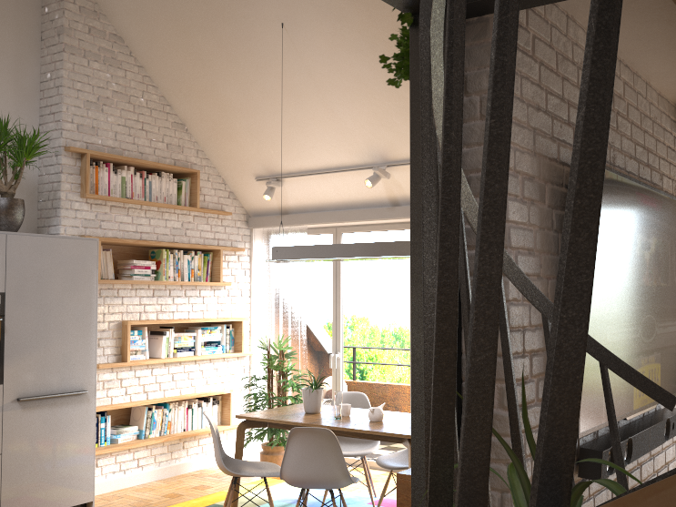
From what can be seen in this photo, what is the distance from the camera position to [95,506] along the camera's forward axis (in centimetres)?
603

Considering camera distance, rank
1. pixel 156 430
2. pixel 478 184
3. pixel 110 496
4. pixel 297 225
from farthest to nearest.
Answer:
1. pixel 297 225
2. pixel 156 430
3. pixel 110 496
4. pixel 478 184

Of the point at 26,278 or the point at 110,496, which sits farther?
the point at 110,496

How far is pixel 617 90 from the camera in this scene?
10.1ft

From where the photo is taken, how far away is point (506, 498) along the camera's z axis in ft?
6.99

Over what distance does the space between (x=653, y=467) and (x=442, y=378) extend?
8.07ft

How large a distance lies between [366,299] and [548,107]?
17.1ft

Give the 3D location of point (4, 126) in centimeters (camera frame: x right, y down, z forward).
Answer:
(-232, -88, 556)

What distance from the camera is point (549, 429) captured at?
902 mm

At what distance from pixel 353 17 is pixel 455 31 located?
15.5 ft

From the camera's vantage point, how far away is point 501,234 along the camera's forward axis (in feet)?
3.51

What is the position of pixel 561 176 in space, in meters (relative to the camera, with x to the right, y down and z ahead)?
(0.70, -0.24, 2.53)

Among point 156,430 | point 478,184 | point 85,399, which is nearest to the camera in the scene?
point 478,184

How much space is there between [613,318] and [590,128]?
1.94 m

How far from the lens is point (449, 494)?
131 centimetres

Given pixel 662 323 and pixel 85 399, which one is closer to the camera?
pixel 662 323

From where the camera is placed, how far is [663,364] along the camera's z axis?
3.24 meters

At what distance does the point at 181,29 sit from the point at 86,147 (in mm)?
1215

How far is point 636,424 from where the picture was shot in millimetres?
3000

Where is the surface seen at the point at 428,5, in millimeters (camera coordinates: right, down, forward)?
(153, -421, 1369)

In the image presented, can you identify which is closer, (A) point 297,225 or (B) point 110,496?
(B) point 110,496

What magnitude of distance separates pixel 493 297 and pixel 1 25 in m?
6.09

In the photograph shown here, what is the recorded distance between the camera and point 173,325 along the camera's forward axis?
755 centimetres
